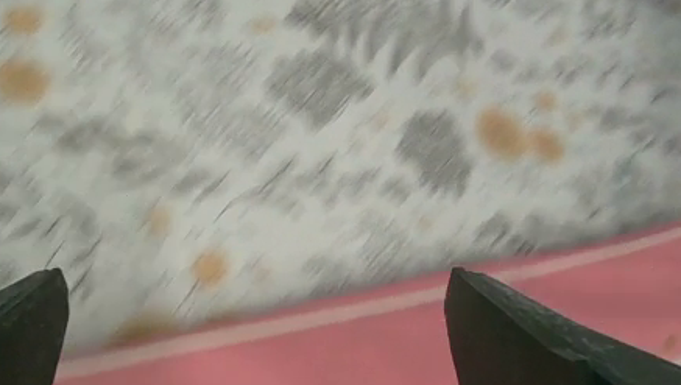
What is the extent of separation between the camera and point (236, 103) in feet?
1.313

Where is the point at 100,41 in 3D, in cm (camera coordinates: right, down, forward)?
(-13.9, -8.7, 37.4)

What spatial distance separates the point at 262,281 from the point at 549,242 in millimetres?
212

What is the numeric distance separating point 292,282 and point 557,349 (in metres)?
0.280

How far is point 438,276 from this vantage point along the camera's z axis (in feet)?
1.339

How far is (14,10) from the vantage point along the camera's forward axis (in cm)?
35.8

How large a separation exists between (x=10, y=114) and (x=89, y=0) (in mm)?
88

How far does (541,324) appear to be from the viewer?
0.379 ft

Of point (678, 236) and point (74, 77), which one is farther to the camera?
point (678, 236)

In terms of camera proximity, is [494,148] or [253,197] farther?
[494,148]

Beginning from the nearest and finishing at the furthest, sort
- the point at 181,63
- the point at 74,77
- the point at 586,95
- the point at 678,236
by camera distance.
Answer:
1. the point at 74,77
2. the point at 181,63
3. the point at 678,236
4. the point at 586,95

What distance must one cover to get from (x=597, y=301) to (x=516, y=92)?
16.8cm

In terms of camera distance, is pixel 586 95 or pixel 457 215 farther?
pixel 586 95

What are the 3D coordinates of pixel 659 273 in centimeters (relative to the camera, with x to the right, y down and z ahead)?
(20.2, 5.2, 45.0)

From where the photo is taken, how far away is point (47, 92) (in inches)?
13.76

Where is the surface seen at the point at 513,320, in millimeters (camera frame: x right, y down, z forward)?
(29, 22, 118)

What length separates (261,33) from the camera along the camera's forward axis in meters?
0.426

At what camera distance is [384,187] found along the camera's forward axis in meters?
0.426

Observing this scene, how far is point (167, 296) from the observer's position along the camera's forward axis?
1.117ft

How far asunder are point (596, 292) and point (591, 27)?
0.256 meters

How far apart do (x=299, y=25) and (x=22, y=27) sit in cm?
17.3

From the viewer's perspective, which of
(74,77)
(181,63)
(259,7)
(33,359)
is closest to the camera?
(33,359)

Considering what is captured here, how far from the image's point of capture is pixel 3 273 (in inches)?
12.12
